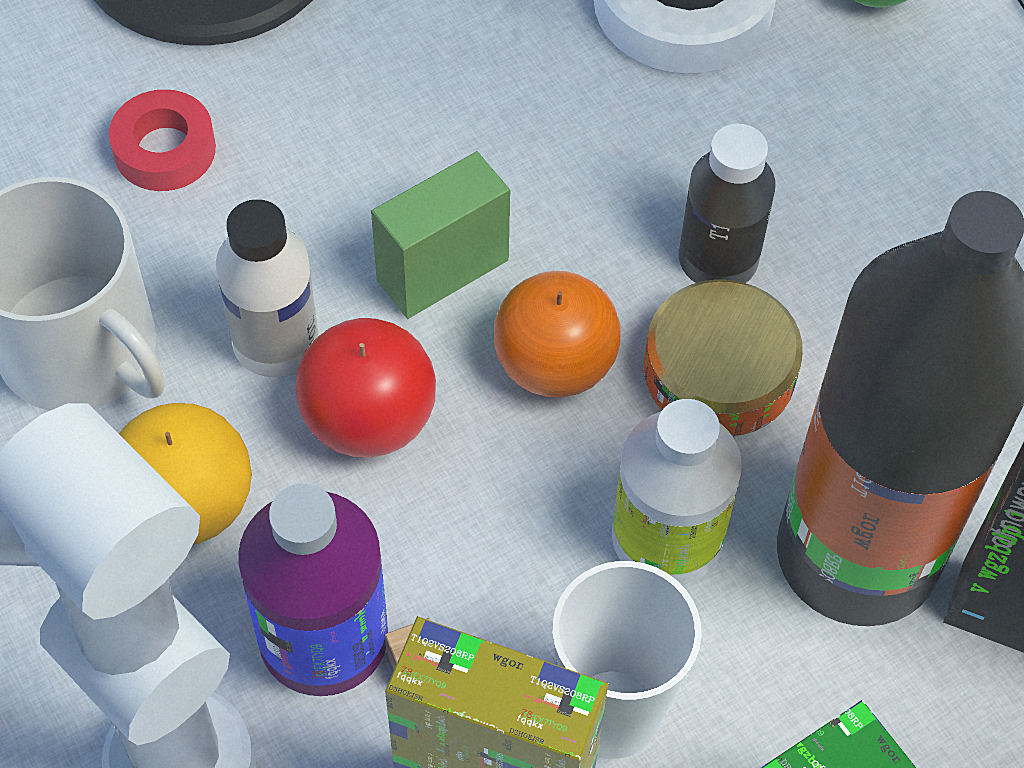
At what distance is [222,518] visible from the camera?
3.393 ft

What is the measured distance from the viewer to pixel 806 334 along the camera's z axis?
113.9 cm

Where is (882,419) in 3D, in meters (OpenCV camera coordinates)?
(0.161, 0.015, 0.875)

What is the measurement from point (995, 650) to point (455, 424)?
31.2 cm

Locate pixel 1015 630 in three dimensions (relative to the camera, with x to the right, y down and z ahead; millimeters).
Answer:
(257, 126, 1029)

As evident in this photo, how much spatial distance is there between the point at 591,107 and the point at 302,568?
408 mm

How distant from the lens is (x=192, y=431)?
1.026 metres

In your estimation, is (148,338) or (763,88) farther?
(763,88)

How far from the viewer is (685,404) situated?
975mm

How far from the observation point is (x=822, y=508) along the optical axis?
0.974m

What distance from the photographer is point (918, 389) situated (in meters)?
0.848

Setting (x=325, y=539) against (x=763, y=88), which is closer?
(x=325, y=539)

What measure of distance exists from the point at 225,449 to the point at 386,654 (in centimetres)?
13.4

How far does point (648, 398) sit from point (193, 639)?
0.361m

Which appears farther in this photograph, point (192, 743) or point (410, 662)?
point (192, 743)

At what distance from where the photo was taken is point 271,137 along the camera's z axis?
120.2 cm

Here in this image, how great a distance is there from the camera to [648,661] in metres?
1.009
